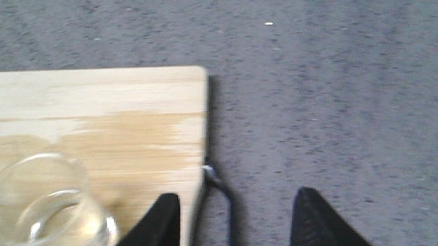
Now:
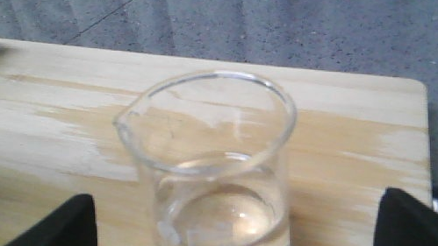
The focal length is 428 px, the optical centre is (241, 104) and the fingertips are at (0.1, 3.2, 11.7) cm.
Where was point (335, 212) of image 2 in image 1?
[145, 195]
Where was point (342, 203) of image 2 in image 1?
[149, 187]
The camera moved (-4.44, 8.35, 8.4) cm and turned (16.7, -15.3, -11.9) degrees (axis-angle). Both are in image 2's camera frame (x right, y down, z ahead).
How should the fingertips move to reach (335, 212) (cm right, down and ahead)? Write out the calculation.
Same point in image 1: (145, 195)
Lens distortion: small
With the camera's turn undone = (145, 195) rotated by (-16.7, 15.3, 11.9) degrees = (225, 320)
Parallax in x = 225 - 335 = -110 px
Pixels from centre = 225 - 241 = -16 px
Depth = (focal length * move right - pixels from centre * move ahead) / parallax = (428 * (-4.44) - (-16) * 8.4) / (-110) = (-1900.32 - (-134.4)) / (-110) = -1765.92 / (-110) = 16.1 cm
Right of the camera = (x - centre x) * depth / focal length = (335 - 241) * 16.1 / 428 = 3.5 cm
Down from the camera = (y - centre y) * depth / focal length = (212 - 104) * 16.1 / 428 = 4.1 cm
From the fingertips = (right, down, depth) - fingertips = (3.5, 4.1, 16.1) - (0.1, 3.2, 11.7) = (3.4, 0.9, 4.4) cm
Between the fingers? no
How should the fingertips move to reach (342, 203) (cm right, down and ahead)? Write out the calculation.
Same point in image 1: (149, 187)
Lens distortion: small
With the camera's turn undone = (149, 187) rotated by (-16.7, 15.3, 11.9) degrees = (232, 313)
Parallax in x = 232 - 342 = -110 px
Pixels from centre = 232 - 241 = -9 px
Depth = (focal length * move right - pixels from centre * move ahead) / parallax = (428 * (-4.44) - (-9) * 8.4) / (-110) = (-1900.32 - (-75.6)) / (-110) = -1824.72 / (-110) = 16.6 cm
Right of the camera = (x - centre x) * depth / focal length = (342 - 241) * 16.6 / 428 = 3.9 cm
Down from the camera = (y - centre y) * depth / focal length = (203 - 104) * 16.6 / 428 = 3.8 cm
From the fingertips = (right, down, depth) - fingertips = (3.9, 3.8, 16.6) - (0.1, 3.2, 11.7) = (3.8, 0.6, 4.9) cm
Between the fingers? no
